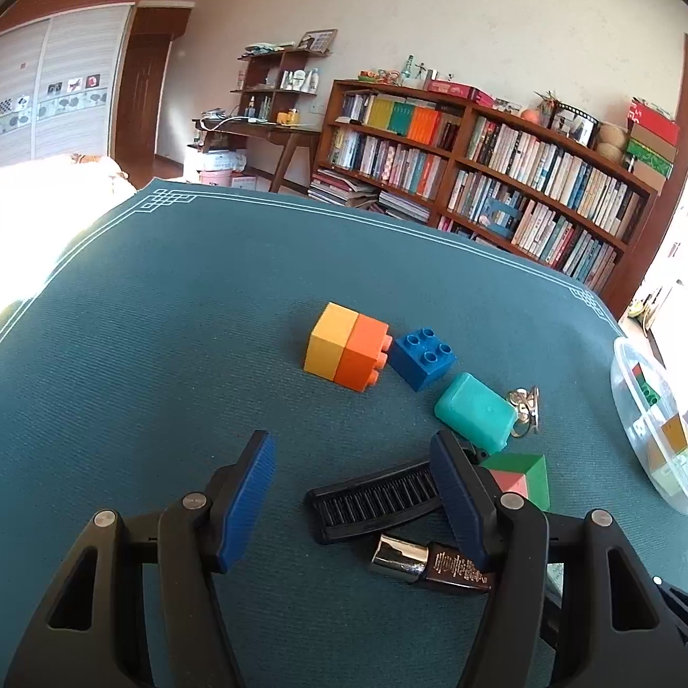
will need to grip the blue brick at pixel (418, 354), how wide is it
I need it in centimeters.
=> 3.4
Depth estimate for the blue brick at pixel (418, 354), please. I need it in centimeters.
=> 19.9
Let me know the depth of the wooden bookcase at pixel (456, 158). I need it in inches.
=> 44.6
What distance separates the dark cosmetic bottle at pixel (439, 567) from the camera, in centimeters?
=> 11.0
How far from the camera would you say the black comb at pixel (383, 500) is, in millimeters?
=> 134
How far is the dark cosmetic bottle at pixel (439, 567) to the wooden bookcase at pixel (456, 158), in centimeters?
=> 142.2
